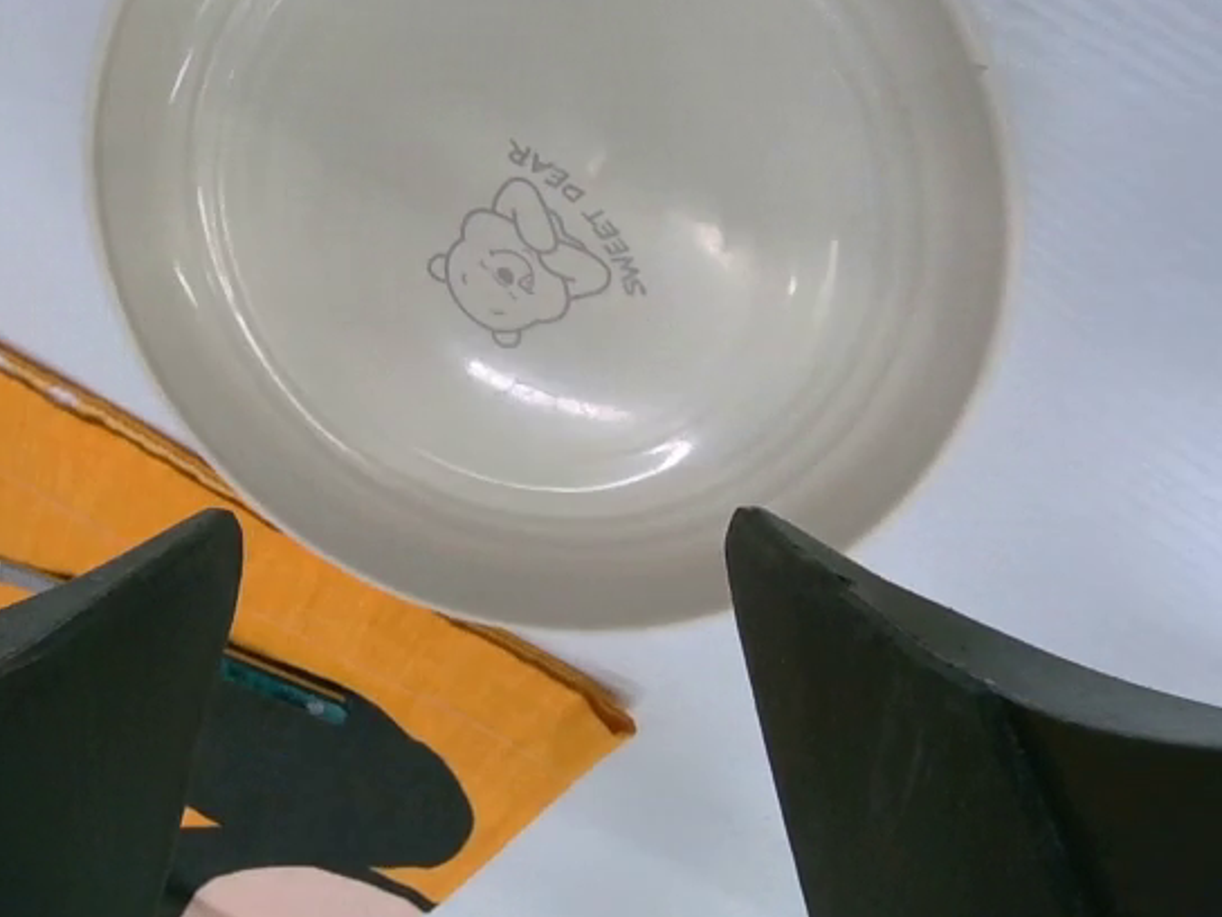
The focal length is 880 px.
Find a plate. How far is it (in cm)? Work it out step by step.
Location: (555, 196)
Opposite edges: (102, 240), (1011, 240)
Size in the image = 1011 − 102 = 909 px
Physical size ≈ 21.9 cm
Distance = focal length × physical size ÷ size in the image = 880 × 21.9 ÷ 909 = 21.2 cm
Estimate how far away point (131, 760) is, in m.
0.104
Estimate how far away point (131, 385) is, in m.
0.262
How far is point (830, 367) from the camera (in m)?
0.201
